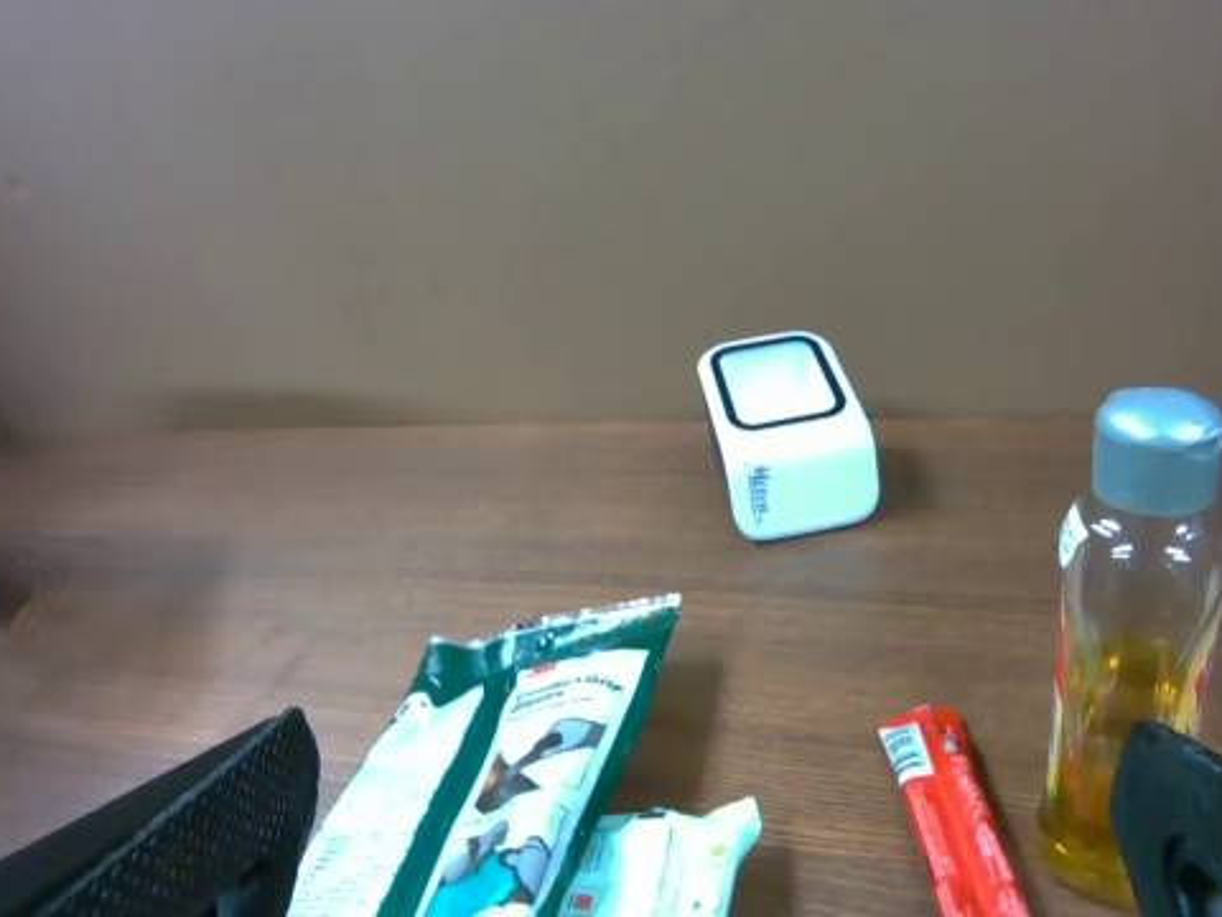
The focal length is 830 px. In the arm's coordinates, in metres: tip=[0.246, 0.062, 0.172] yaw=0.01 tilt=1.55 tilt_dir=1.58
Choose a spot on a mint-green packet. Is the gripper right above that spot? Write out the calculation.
Mint-green packet: pixel (454, 831)
Spot straight below the gripper: below the image
Offset right in the image ~ -0.115 m
Offset up in the image ~ 0.135 m
Image right, in the arm's axes = (cos(yaw), sin(yaw)) = (cos(0.01), sin(0.01)) = (1.000, 0.010)
Image up, in the arm's axes = (-sin(yaw), cos(yaw)) = (-0.010, 1.000)
Move = offset right * image right + offset up * image up = -0.115 * (1.000, 0.010) + 0.135 * (-0.010, 1.000) = (-0.116, 0.134) m
Goal = tip + move = (0.246, 0.062) + (-0.116, 0.134) = (0.130, 0.196) m
Length of the move = sqrt((-0.116)**2 + 0.134**2) = 0.177 m
Lined up (within 0.02 m)? 0.177 >= 0.02, so no
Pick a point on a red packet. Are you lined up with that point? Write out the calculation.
Red packet: pixel (922, 737)
Spot straight below the gripper: below the image
Offset right in the image ~ 0.059 m
Offset up in the image ~ 0.173 m
Image right, in the arm's axes = (cos(yaw), sin(yaw)) = (cos(0.01), sin(0.01)) = (1.000, 0.010)
Image up, in the arm's axes = (-sin(yaw), cos(yaw)) = (-0.010, 1.000)
Move = offset right * image right + offset up * image up = 0.059 * (1.000, 0.010) + 0.173 * (-0.010, 1.000) = (0.057, 0.174) m
Goal = tip + move = (0.246, 0.062) + (0.057, 0.174) = (0.303, 0.236) m
Length of the move = sqrt(0.057**2 + 0.174**2) = 0.183 m
Lined up (within 0.02 m)? 0.183 >= 0.02, so no
